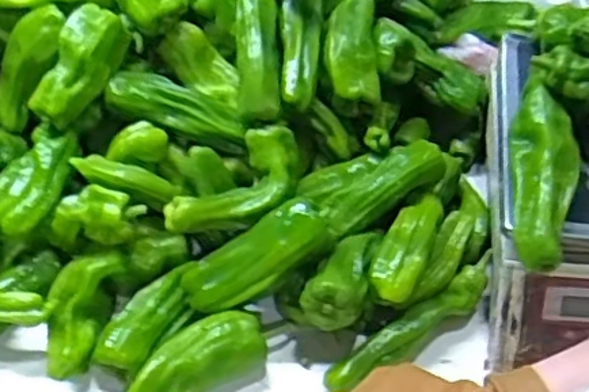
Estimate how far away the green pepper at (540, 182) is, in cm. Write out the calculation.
Edge pixels: (537, 72), (537, 270)
True span ≈ 15.4 cm
Span in pixels = 270 − 72 = 198 px
Focal length ≈ 760 px
Depth = focal length × true span / span in pixels = 760 × 15.4 / 198 = 59.1 cm
